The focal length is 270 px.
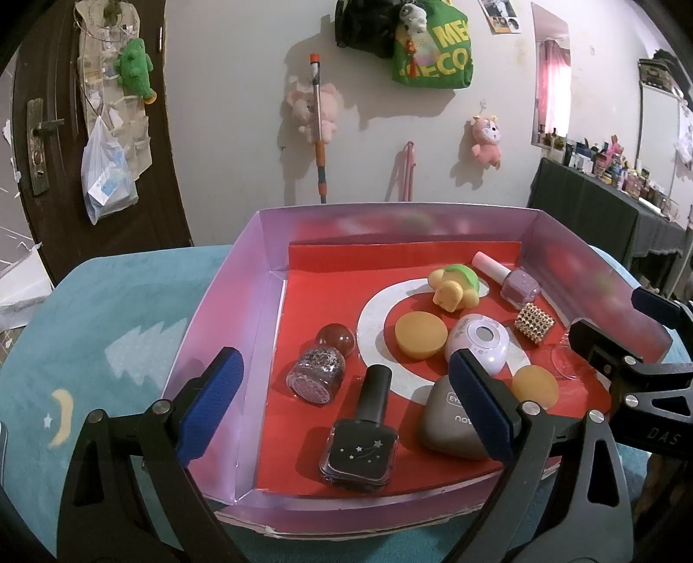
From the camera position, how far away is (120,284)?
0.842 ft

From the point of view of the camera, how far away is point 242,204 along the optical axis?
1147 millimetres

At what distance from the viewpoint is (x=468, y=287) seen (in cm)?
19.8

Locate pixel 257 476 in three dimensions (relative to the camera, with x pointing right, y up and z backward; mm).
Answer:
(-46, -107, -108)

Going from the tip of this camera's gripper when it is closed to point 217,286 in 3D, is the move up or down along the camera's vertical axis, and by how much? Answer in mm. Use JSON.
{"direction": "up", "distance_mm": 29}

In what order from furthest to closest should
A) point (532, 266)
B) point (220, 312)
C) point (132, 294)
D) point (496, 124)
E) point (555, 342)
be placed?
point (496, 124), point (532, 266), point (132, 294), point (555, 342), point (220, 312)

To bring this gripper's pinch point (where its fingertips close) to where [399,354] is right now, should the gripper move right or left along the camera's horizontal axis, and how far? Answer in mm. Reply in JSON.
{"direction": "right", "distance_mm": 40}

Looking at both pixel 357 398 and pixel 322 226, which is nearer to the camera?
pixel 357 398

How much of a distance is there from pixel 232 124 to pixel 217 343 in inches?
44.10

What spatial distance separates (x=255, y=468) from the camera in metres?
0.112

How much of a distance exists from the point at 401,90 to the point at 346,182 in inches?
18.83

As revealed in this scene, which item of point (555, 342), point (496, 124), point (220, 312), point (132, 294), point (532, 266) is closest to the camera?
point (220, 312)

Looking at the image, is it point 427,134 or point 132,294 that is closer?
point 132,294

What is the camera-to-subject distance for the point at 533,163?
1067 mm

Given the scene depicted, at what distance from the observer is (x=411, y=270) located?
0.260 meters

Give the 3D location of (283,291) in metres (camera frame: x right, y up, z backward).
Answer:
(-0.055, -0.013, -0.240)

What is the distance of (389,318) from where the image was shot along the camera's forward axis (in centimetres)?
21.2

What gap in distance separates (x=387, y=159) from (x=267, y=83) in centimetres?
61.5

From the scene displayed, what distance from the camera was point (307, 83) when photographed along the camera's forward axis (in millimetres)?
860

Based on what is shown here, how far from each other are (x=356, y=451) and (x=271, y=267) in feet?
0.646

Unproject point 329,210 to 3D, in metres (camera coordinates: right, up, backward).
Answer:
(-0.013, 0.059, -0.236)

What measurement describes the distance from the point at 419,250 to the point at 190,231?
1.295 m

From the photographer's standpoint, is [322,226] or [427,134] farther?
[427,134]

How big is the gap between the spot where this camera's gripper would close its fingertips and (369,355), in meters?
0.059

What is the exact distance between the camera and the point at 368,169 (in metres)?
1.091

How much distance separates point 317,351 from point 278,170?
3.546 ft

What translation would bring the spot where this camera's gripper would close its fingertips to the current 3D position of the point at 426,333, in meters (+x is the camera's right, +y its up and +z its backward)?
(0.057, -0.005, -0.045)
